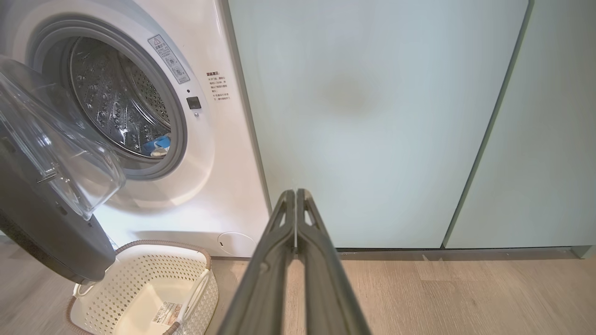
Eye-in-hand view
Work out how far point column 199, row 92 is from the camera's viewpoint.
around 39.8cm
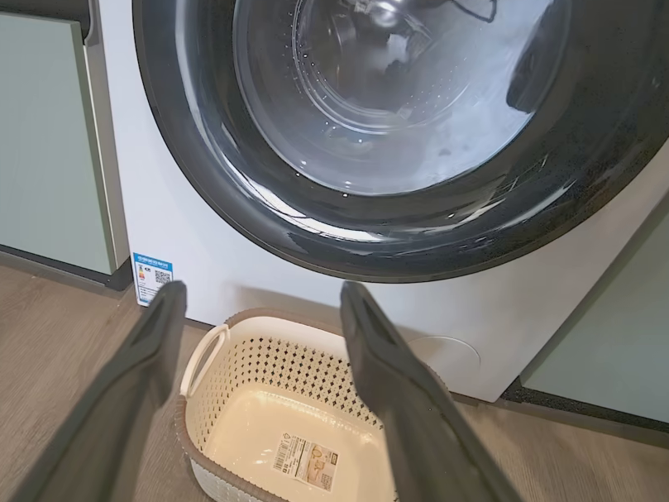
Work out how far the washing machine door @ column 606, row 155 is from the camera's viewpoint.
around 37.0cm
